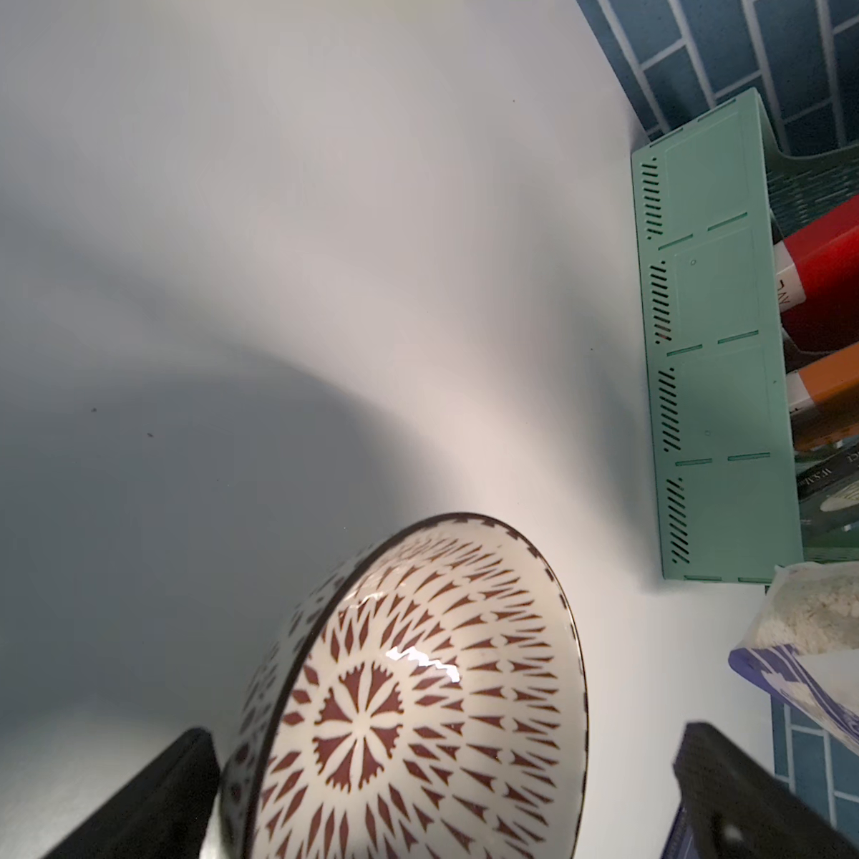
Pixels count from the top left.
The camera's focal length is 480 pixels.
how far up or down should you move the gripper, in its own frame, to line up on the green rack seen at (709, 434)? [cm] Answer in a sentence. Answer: The TCP, moving up or down in the gripper's frame to center on the green rack seen at (709, 434), needs to go 5.3cm down.
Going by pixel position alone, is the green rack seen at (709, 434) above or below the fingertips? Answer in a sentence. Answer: The green rack seen at (709, 434) appears above the fingertips in the photo.
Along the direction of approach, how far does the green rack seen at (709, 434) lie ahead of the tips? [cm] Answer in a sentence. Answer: The forward offset of the green rack from the gripper's fingertips along the tool axis is 25.4cm.
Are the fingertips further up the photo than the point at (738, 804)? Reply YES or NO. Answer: YES.
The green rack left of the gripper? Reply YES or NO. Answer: NO
